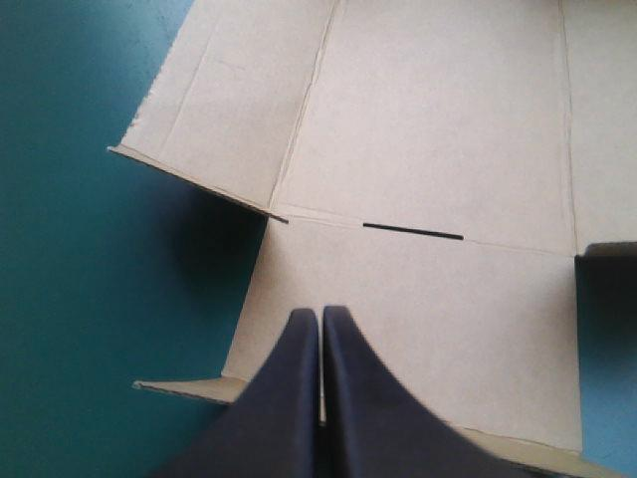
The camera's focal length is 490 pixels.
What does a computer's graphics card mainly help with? Drawing images on the screen
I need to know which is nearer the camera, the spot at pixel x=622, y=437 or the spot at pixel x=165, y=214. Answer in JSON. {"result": "spot at pixel x=622, y=437"}
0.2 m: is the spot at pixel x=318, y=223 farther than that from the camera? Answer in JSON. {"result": true}
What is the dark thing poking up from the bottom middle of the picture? The gripper's two fingers
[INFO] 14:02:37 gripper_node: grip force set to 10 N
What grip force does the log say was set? 10 N
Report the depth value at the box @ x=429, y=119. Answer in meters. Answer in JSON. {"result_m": 0.329}
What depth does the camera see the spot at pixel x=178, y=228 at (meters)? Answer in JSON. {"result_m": 0.306}
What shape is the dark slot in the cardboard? A long, thin strip
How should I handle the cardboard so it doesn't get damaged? Gently, without bending or tearing the flaps
